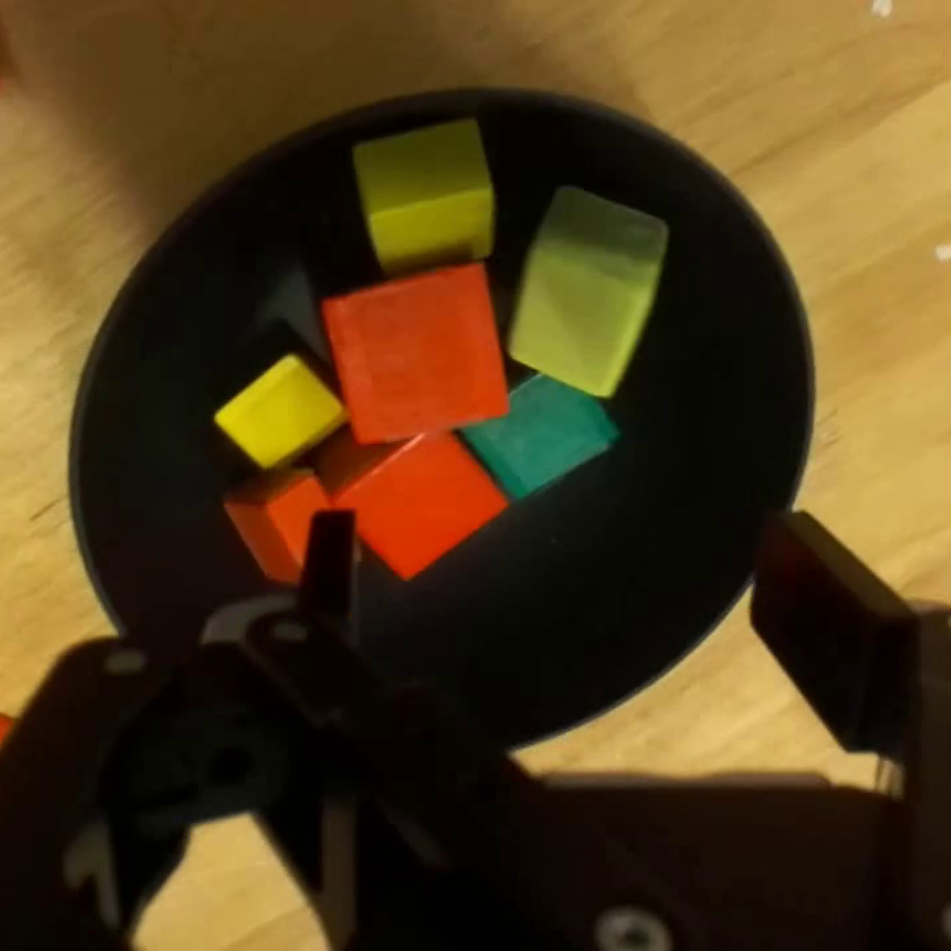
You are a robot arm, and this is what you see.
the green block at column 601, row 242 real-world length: 4.2cm
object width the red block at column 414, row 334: 3.9cm
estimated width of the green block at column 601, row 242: 3.0cm
